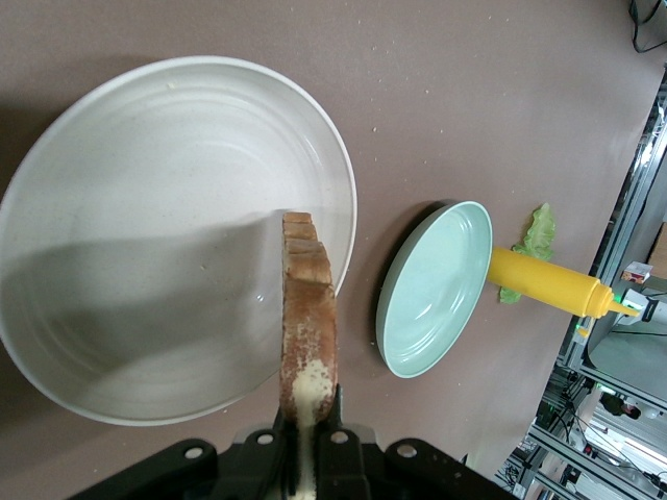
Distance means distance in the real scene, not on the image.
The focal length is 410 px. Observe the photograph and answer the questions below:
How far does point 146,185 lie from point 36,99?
0.05 m

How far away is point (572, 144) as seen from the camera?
0.69 meters

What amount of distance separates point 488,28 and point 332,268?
28.4 cm

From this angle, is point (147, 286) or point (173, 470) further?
point (147, 286)

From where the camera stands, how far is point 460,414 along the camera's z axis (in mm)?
734

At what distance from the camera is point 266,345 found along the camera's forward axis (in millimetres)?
273

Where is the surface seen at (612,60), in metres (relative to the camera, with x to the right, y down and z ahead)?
(0.479, -0.337, 0.697)

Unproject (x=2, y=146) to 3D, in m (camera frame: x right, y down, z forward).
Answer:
(-0.132, -0.043, 0.158)

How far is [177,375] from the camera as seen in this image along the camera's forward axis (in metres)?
0.24

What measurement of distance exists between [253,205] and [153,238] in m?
0.06

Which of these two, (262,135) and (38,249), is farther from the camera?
(262,135)

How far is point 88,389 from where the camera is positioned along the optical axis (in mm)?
198

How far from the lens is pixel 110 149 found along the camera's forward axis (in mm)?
172

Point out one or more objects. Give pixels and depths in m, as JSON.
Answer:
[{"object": "slice", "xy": [309, 324], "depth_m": 0.127}, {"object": "bare plate", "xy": [156, 240], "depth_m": 0.204}]

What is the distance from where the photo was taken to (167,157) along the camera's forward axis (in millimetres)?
195

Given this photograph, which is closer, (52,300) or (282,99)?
(52,300)

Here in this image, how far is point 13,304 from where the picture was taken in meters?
0.16

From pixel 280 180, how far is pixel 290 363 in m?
0.15
